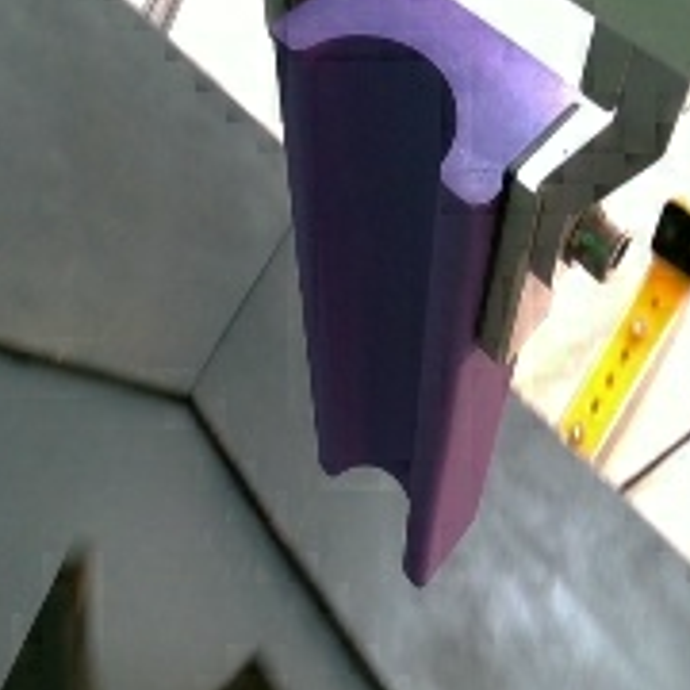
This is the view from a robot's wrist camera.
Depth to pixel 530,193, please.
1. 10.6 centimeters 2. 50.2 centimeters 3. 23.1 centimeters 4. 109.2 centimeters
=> 1
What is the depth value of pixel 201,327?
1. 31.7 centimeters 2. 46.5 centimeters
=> 2
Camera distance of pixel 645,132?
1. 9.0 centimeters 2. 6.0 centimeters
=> 1
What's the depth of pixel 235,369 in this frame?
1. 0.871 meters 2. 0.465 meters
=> 2
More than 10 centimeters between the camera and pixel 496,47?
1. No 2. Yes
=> 2
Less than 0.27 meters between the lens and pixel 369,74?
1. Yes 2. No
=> 1
